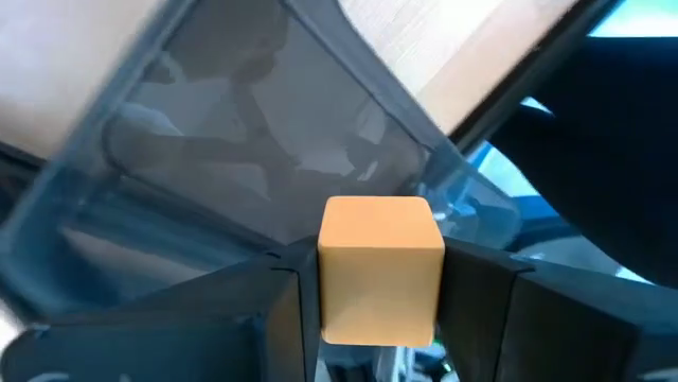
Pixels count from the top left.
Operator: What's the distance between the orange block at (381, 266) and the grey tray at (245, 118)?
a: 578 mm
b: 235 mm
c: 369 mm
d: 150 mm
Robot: d: 150 mm
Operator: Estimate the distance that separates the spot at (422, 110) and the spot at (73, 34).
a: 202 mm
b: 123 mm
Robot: a: 202 mm
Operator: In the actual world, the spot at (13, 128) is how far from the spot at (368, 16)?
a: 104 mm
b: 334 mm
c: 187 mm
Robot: c: 187 mm
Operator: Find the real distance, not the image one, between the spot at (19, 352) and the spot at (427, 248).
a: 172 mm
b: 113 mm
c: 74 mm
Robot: c: 74 mm
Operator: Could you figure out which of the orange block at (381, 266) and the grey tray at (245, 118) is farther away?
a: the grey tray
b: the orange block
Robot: a: the grey tray
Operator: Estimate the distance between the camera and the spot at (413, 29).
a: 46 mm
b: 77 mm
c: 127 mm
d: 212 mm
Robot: d: 212 mm
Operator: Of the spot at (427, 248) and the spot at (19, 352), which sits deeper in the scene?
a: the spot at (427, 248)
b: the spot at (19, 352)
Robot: a: the spot at (427, 248)
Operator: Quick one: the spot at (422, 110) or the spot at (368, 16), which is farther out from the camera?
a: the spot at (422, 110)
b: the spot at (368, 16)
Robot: a: the spot at (422, 110)
